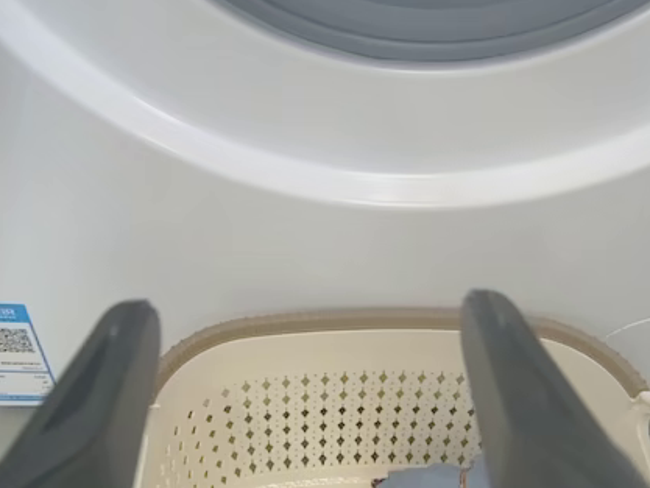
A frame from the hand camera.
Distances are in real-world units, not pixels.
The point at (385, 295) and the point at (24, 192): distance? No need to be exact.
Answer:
Approx. 21 cm.
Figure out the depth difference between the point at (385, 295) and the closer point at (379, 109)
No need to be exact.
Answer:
Approx. 8 cm.
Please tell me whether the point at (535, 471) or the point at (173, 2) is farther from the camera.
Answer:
The point at (173, 2).
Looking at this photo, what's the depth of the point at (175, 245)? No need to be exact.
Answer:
Approx. 42 cm.
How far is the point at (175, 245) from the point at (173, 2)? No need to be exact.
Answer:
Approx. 14 cm.
